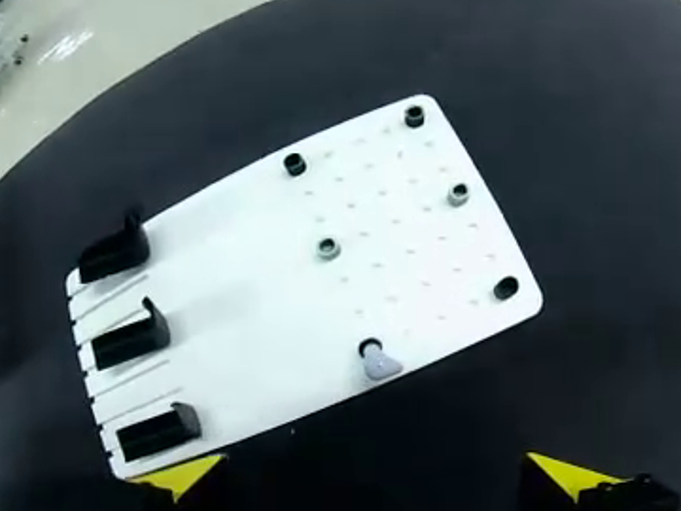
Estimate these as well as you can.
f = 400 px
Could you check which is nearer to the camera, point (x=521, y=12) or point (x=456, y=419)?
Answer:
Point (x=456, y=419)
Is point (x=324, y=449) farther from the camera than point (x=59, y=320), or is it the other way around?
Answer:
Point (x=59, y=320)
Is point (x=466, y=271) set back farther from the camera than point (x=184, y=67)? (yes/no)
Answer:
No
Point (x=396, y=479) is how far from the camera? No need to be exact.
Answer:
0.19 m
